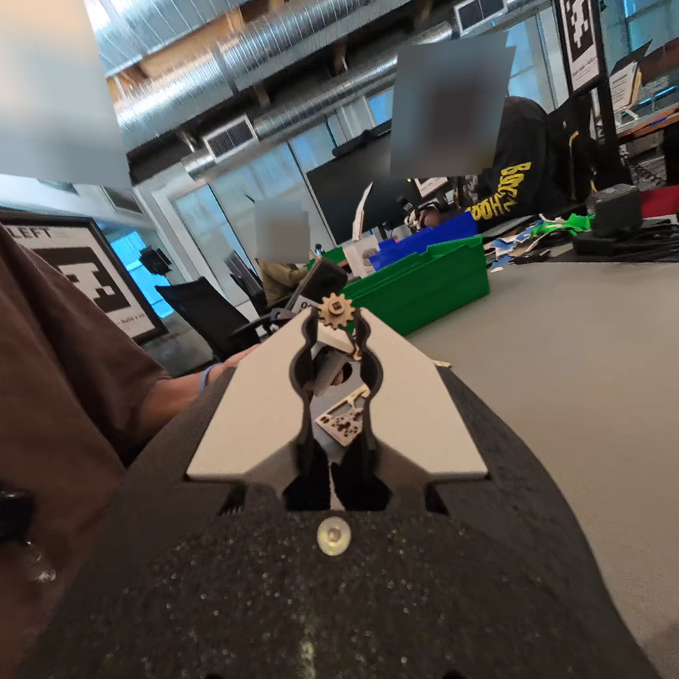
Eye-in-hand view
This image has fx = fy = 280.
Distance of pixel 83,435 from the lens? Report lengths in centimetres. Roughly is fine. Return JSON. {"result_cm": 27}
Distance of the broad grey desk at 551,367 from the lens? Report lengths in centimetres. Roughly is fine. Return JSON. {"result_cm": 27}
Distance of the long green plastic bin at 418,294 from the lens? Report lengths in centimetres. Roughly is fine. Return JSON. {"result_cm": 49}
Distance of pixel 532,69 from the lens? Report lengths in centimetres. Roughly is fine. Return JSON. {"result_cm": 455}
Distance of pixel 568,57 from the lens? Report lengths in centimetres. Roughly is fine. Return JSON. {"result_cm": 82}
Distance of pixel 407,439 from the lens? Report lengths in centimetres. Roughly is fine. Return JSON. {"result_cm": 7}
